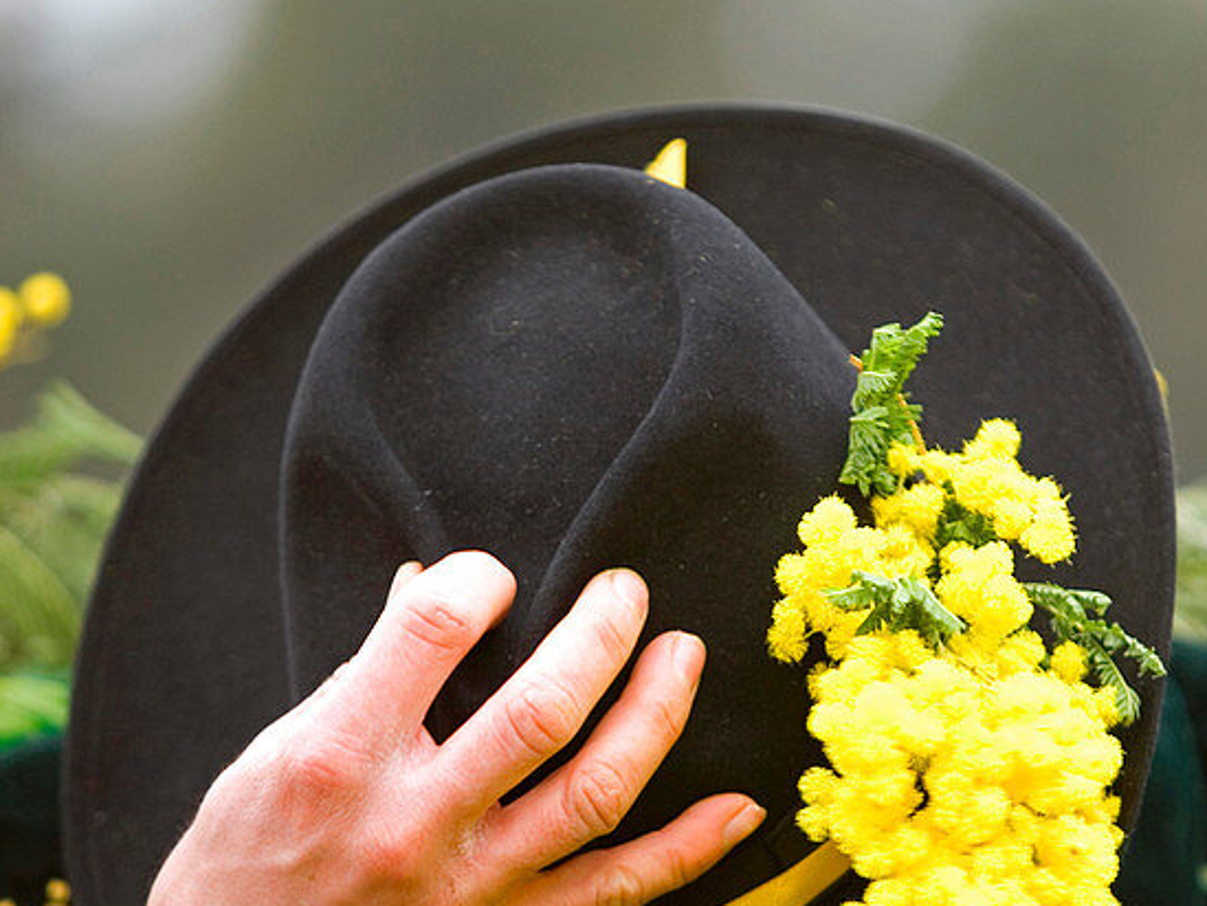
I'd like to know the width of the hat crown @ <572, 456>.

6.2 inches.

Please report the distance between the lens and the hat crown @ <572, 456>.

20.0 inches.

